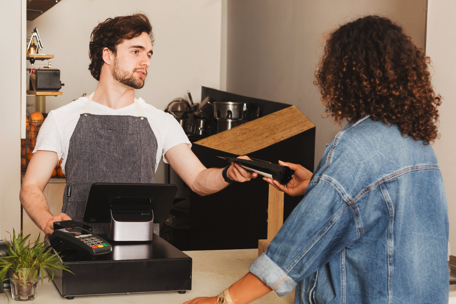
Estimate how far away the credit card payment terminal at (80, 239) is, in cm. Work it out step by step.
Edge pixels: (49, 238), (111, 246)
Real size ~ 16.6 cm
Size in the image = sqrt((111 - 49)**2 + (246 - 238)**2) = 63 px
Focal length ~ 430 px
Depth = focal length * real size / size in the image = 430 * 16.6 / 63 = 113.3 cm
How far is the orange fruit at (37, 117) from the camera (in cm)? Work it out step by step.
Edge pixels: (30, 117), (44, 117)
Real size ~ 9.8 cm
Size in the image = 44 - 30 = 14 px
Depth = focal length * real size / size in the image = 430 * 9.8 / 14 = 301.0 cm
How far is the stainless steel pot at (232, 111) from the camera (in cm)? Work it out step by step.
Edge pixels: (213, 109), (246, 109)
Real size ~ 28.1 cm
Size in the image = 246 - 213 = 33 px
Depth = focal length * real size / size in the image = 430 * 28.1 / 33 = 366.2 cm
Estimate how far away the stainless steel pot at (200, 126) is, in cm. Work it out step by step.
Edge pixels: (200, 118), (200, 135)
Real size ~ 15.8 cm
Size in the image = 135 - 118 = 17 px
Depth = focal length * real size / size in the image = 430 * 15.8 / 17 = 399.6 cm
